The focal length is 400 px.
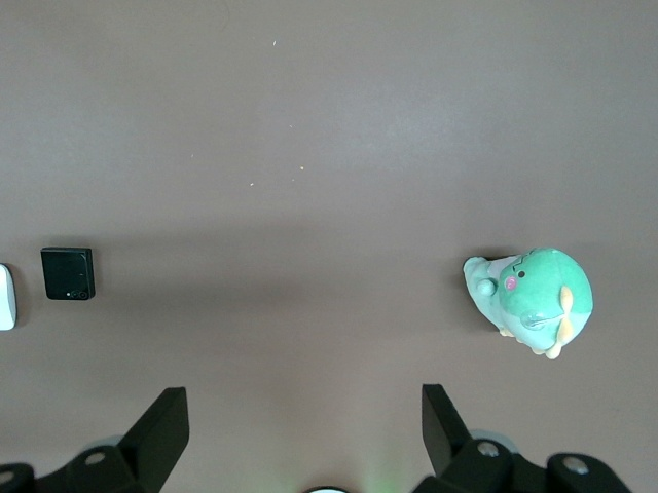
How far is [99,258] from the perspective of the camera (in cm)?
63.6

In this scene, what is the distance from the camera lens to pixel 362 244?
2.042 ft

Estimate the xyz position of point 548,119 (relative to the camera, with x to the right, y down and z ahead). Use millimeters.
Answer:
(319, -189, 580)

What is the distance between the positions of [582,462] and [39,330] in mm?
797

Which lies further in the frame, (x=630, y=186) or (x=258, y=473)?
(x=258, y=473)

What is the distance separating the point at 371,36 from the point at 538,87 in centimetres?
25.2

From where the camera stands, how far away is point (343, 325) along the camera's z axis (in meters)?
0.649

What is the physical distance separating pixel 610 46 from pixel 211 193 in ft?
2.021

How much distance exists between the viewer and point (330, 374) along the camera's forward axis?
0.666m

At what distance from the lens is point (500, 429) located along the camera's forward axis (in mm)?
681

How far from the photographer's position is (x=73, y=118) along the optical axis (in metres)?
0.594

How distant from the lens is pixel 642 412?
670mm

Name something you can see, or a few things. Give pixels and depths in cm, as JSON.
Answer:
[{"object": "green plush toy", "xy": [535, 299], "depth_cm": 45.9}]

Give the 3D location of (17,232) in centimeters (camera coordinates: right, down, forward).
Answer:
(-50.1, -2.5, 63.0)

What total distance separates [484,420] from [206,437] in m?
0.485

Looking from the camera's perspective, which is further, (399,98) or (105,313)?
(105,313)

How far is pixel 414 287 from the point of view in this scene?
2.080 feet

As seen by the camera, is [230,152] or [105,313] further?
[105,313]
